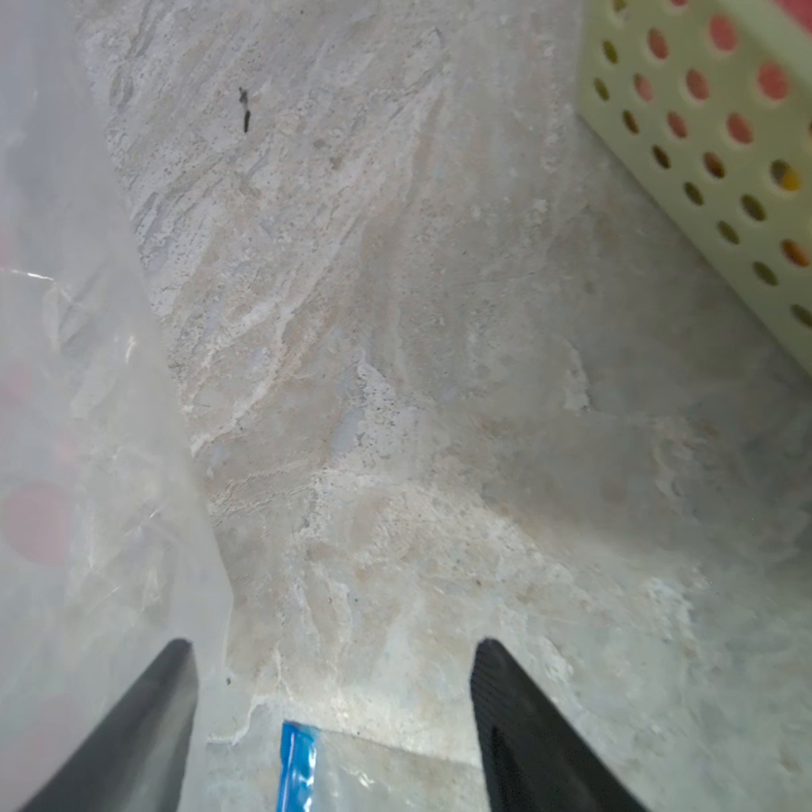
Exercise: find the lateral displacement from the fingertips to the blue zipper located at (298,766). Answer in cm.
1.8 left
If the hand keeps moving straight where it points, how far until the fingertips are level with the blue zipper located at (298,766)? Answer in cm.
4.5
In the gripper's camera frame: up or down to point at the blue zipper located at (298,766)?
down
